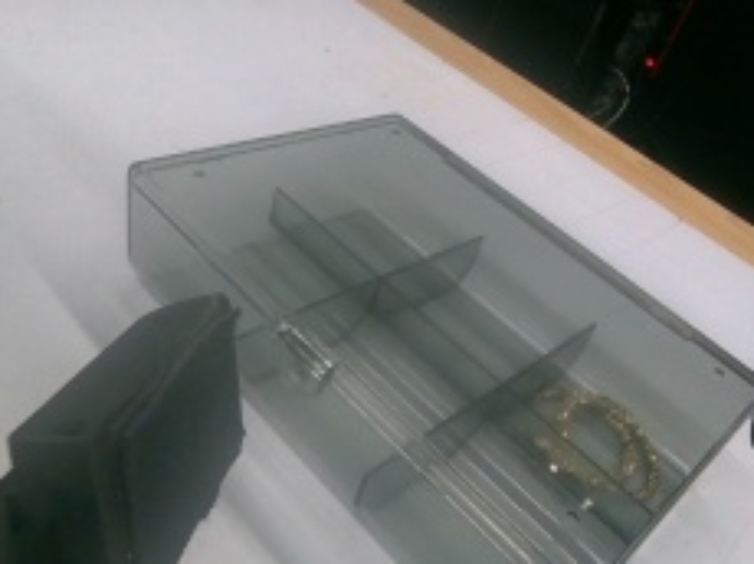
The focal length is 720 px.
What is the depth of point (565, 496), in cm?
23.0
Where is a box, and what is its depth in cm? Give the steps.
Pixel: (506, 404)
Edge pixels: (187, 154), (645, 536)
Size in the image = √((645 - 187)² + (536 - 154)²) = 596 px
Actual size ≈ 19.4 cm
Depth = focal length · actual size / size in the image = 720 · 19.4 / 596 = 23.4 cm
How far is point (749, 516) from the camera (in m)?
0.254
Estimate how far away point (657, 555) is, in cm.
22.9
